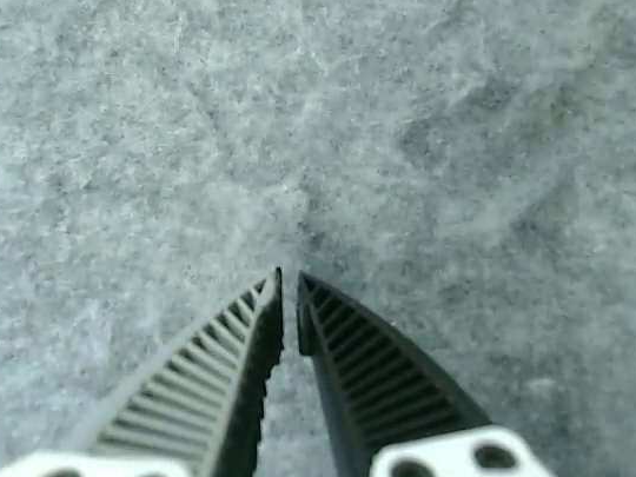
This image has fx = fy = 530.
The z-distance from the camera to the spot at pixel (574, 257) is 15 cm.
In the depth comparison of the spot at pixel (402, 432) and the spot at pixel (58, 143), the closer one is the spot at pixel (402, 432).
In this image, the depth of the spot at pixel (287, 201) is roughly 16 cm.
